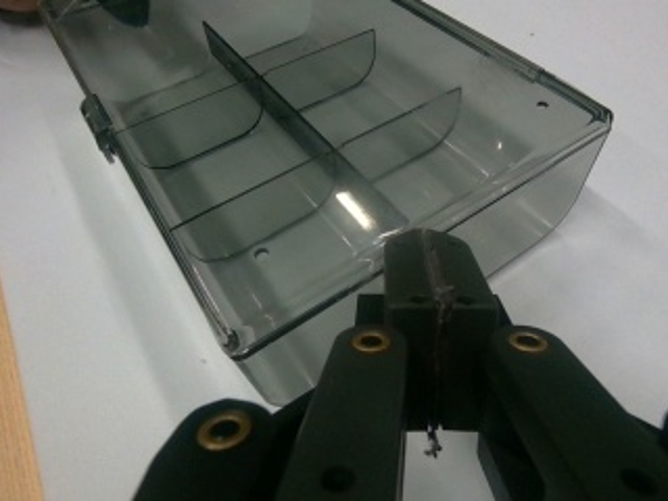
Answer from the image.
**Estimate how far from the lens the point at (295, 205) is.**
It's 17.6 centimetres away.

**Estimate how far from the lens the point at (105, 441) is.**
It's 13.3 centimetres away.

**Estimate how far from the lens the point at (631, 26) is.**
It's 24.1 centimetres away.

